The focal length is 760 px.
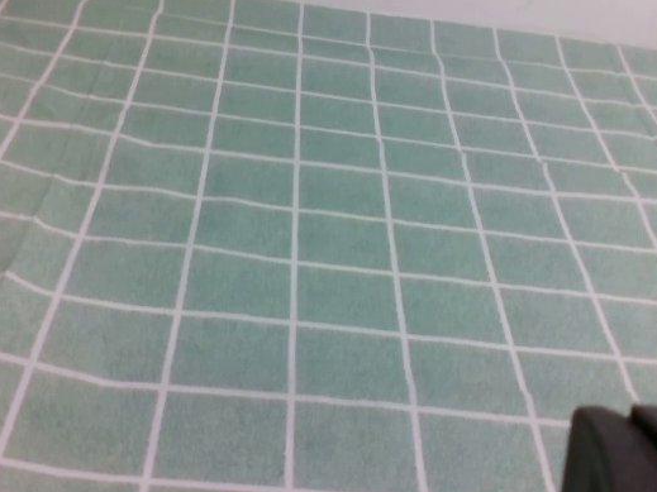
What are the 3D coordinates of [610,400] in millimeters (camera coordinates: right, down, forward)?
(111, 61, 306)

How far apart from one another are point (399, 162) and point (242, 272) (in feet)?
0.394

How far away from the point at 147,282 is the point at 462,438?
135 mm

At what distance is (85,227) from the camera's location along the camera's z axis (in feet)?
1.045

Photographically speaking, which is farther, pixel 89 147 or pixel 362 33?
pixel 362 33

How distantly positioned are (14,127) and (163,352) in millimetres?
149

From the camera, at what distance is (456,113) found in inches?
17.34

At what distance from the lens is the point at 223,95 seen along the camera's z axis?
1.344ft

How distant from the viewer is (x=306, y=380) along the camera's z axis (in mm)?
283

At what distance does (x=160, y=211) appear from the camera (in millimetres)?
334

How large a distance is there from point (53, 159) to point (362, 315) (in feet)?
0.515

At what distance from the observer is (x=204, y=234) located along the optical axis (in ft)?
1.081

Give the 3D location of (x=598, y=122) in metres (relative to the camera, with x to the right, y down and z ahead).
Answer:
(0.161, -0.074, 0.464)

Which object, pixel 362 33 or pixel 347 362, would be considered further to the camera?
pixel 362 33

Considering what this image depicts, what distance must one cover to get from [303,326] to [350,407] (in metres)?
0.040

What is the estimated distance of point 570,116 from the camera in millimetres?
461

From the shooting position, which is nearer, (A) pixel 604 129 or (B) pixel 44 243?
(B) pixel 44 243

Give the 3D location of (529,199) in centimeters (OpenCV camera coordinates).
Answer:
(10.3, -2.4, 39.4)

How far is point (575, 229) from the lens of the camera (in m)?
0.383

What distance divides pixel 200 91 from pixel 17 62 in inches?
3.71

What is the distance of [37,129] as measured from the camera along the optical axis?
0.359 m
